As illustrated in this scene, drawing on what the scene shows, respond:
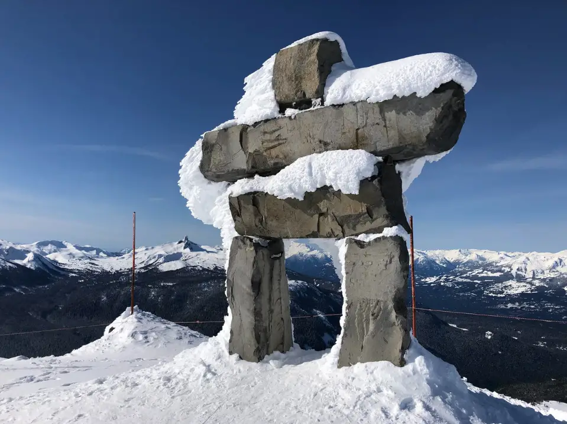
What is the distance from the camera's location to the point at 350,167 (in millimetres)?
5160

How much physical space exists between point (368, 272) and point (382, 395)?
5.43 ft

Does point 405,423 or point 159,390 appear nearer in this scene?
point 405,423

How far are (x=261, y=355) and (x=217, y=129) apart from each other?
443 cm

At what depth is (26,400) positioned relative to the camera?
17.5ft

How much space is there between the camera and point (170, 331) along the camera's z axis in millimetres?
12492

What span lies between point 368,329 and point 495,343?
67570 millimetres

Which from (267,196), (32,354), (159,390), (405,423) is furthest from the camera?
(32,354)

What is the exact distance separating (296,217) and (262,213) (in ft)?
2.41

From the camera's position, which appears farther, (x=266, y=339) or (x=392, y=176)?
(x=266, y=339)

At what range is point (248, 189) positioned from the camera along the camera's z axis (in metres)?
6.47

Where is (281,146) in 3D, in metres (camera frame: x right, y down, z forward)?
(-0.04, -1.14, 6.04)

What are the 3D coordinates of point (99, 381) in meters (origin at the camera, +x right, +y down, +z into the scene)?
(-3.10, 2.84, 5.77)

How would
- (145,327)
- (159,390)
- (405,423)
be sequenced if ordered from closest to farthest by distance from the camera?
(405,423) < (159,390) < (145,327)

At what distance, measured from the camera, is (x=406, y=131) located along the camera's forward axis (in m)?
4.95

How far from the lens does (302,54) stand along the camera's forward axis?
237 inches

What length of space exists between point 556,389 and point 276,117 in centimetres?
2684

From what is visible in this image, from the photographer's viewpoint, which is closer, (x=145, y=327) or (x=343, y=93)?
(x=343, y=93)

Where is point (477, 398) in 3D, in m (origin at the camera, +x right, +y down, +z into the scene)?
(2.66, 2.56, 4.71)

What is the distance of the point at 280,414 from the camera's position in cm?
435

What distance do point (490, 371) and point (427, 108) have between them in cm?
5352

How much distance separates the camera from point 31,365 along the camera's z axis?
8.41 meters

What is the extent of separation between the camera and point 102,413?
181 inches
